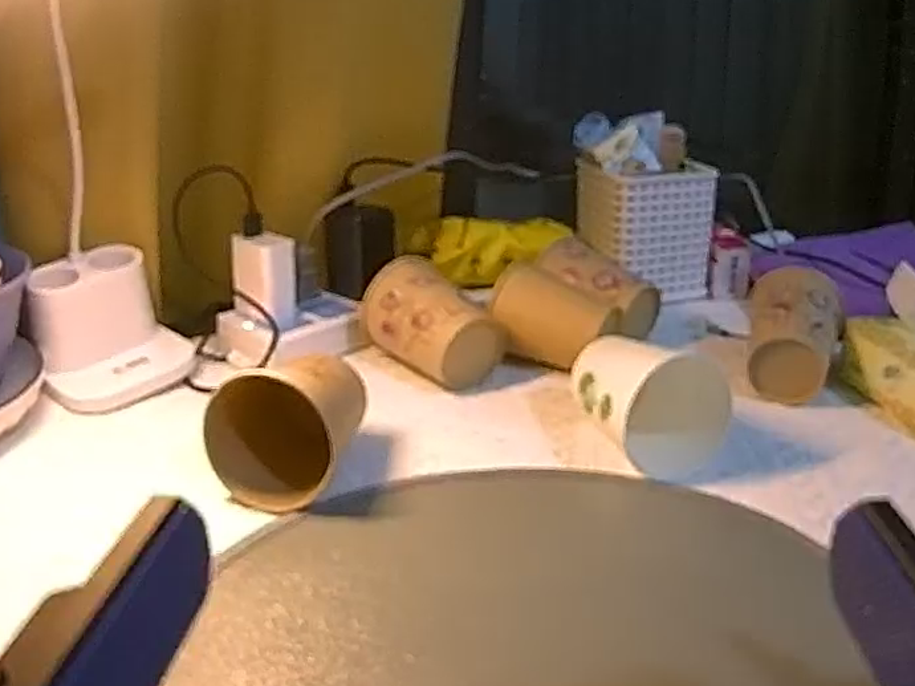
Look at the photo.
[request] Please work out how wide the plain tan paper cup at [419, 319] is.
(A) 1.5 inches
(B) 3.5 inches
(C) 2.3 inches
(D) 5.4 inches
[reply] C
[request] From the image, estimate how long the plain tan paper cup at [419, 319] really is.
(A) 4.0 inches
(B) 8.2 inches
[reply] A
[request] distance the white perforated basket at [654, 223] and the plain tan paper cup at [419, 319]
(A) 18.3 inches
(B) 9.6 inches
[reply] B
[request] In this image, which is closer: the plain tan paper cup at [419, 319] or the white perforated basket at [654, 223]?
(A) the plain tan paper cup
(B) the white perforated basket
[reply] A
